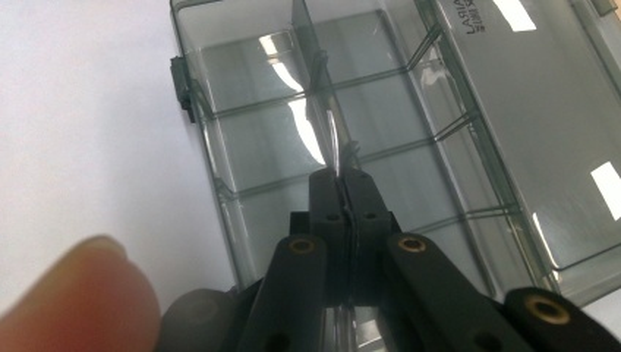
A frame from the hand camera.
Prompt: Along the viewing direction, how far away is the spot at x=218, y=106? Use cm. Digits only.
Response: 18.9

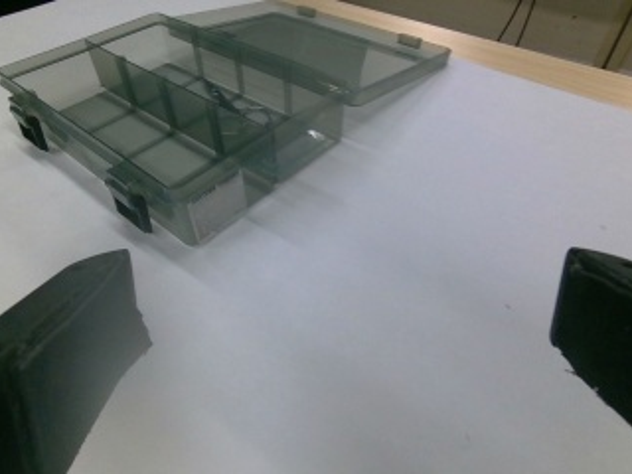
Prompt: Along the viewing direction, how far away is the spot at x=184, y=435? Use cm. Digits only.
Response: 15.8

